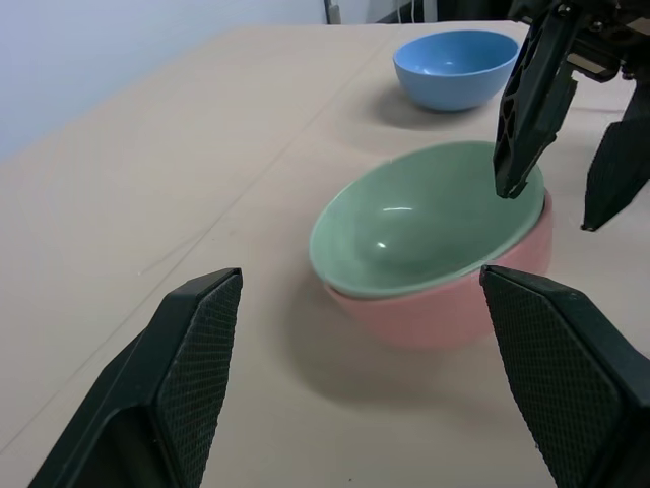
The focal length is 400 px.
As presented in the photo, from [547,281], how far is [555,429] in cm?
2.9

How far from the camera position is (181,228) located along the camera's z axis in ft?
1.189

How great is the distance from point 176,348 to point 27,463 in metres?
0.248

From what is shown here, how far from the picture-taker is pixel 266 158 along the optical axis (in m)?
0.422

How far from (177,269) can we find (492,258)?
9.75 inches

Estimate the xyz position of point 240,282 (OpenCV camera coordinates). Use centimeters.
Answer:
(-2.2, 0.9, 10.2)

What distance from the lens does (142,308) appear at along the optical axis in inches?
11.83

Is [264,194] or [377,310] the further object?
[264,194]

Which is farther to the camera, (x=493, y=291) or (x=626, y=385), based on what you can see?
(x=493, y=291)

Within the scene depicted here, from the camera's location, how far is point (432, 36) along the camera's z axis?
0.483m

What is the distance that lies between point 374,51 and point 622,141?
517 millimetres

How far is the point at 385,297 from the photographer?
0.620 ft

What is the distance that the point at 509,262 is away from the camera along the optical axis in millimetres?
167

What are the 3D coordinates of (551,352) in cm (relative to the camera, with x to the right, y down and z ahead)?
(4.1, 1.9, 7.1)

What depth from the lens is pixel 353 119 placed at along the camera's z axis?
44.8 cm

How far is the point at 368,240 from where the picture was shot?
274mm

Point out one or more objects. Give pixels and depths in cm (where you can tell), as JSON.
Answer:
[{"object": "green bowl", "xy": [428, 220], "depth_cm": 27.2}, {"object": "pink bowl", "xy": [447, 306]}]

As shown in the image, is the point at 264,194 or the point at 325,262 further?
the point at 264,194
